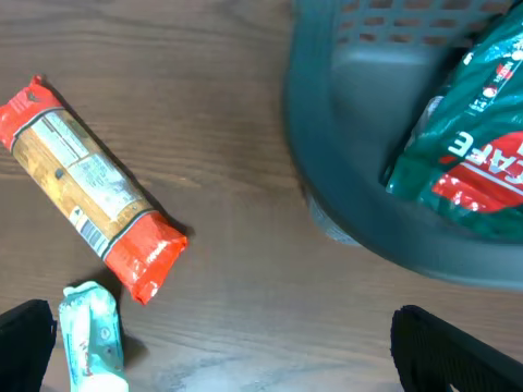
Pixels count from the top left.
<question>Is the teal pack at x=479, y=168 on the gripper's right or left side?</question>
<answer>Right</answer>
<question>distance left right from fingers to the red-ended packet at x=129, y=234?</question>
<answer>97 mm left</answer>
<question>What's the approach distance from the fingertips to the teal pack at x=479, y=168?</question>
<answer>About 227 mm</answer>
<question>If the hand keeps moving straight where it points, how far until the fingertips are level with the red-ended packet at x=129, y=234?</question>
<answer>About 246 mm</answer>
